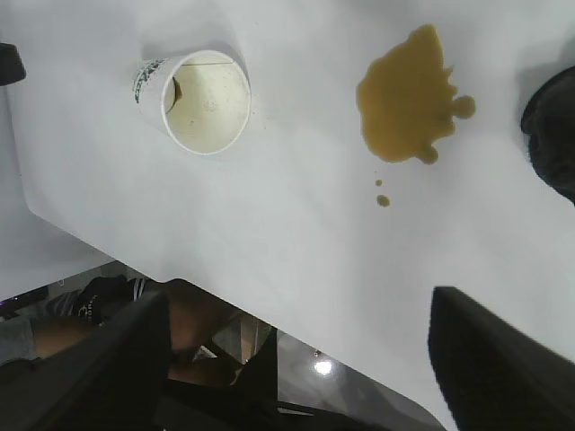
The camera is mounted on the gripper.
The distance between the lens and point x=103, y=99 is 556mm.
Between point x=314, y=133 and point x=455, y=370, the nearer to the camera turns out to be point x=455, y=370.
Point x=258, y=239 has a depth from the camera of 444mm.
In this image, the depth of point x=352, y=319 is roughly 394mm.
In the real scene, point x=352, y=319 and point x=258, y=239 are separated by 117mm, point to point.
